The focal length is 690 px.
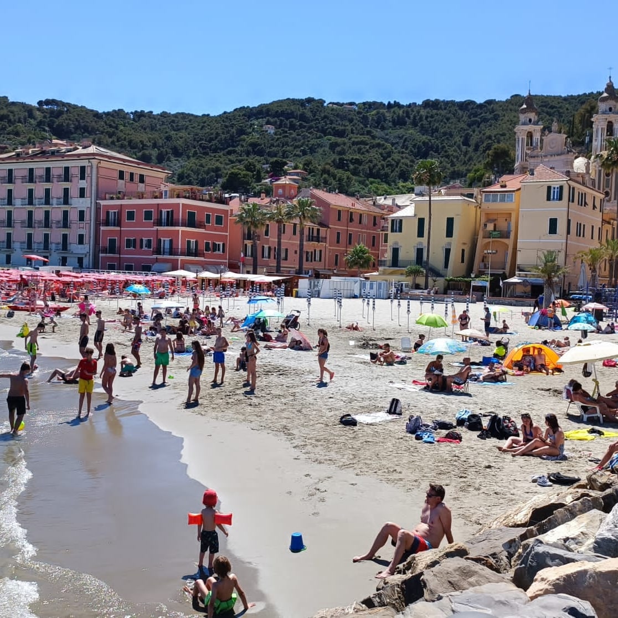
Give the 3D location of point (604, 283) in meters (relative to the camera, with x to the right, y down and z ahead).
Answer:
(26.76, -2.33, 62.69)

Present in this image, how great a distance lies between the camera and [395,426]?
13086 millimetres

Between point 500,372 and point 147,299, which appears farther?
point 147,299

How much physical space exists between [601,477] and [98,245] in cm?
6251

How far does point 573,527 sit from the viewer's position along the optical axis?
627 centimetres

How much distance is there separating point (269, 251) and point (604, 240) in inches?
1257

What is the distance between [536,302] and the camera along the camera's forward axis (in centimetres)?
4638

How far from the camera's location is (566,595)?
4.64m

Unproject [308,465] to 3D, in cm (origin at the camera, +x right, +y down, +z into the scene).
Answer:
(-1, 247, 1091)

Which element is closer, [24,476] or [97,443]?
[24,476]

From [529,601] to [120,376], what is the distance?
647 inches

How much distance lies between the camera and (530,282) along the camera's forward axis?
177 feet

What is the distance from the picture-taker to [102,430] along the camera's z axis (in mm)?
13703

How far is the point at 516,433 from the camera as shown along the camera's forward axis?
1228 cm

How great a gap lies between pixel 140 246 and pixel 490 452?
55.3 m

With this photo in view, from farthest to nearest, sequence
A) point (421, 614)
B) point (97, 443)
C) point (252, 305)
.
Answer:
point (252, 305) > point (97, 443) > point (421, 614)

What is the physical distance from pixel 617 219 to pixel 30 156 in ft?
179

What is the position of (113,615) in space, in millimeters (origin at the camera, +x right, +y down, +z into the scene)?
(-1839, 2880, 6516)

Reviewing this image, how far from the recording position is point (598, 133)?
75.4 m

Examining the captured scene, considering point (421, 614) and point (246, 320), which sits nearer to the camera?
point (421, 614)

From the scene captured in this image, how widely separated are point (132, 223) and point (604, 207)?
1836 inches

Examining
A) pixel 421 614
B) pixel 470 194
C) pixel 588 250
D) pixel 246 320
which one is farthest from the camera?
pixel 470 194

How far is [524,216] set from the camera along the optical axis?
185ft
